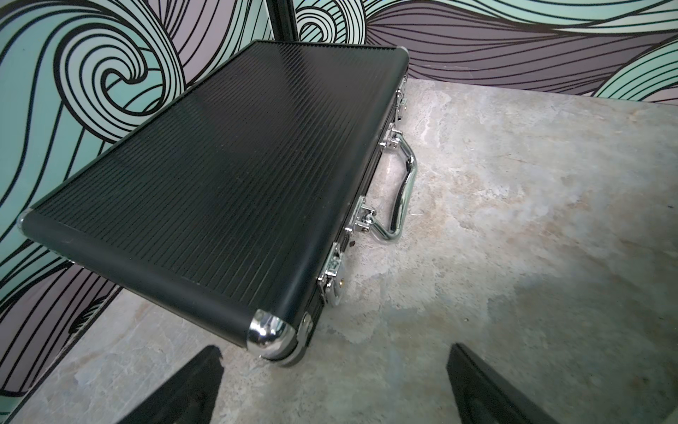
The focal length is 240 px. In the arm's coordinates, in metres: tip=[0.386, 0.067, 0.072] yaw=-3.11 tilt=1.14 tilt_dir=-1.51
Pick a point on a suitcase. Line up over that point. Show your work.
Suitcase: pixel (217, 211)
Going straight down, the gripper lands at: (342, 370)
Offset right in the picture ≈ -0.071 m
Offset up in the picture ≈ 0.071 m
Picture right, in the arm's axes = (cos(yaw), sin(yaw)) = (cos(-3.11), sin(-3.11)) = (-1.000, -0.032)
Picture up, in the arm's axes = (-sin(yaw), cos(yaw)) = (0.032, -1.000)
Move = offset right × picture right + offset up × picture up = -0.071 × (-1.000, -0.032) + 0.071 × (0.032, -1.000) = (0.073, -0.069) m
Target = tip + move = (0.386, 0.067) + (0.073, -0.069) = (0.459, -0.002) m
Length of the move = √(0.073² + (-0.069)²) = 0.100 m
Already lined up (within 0.02 m)? 0.100 ≥ 0.02, so no
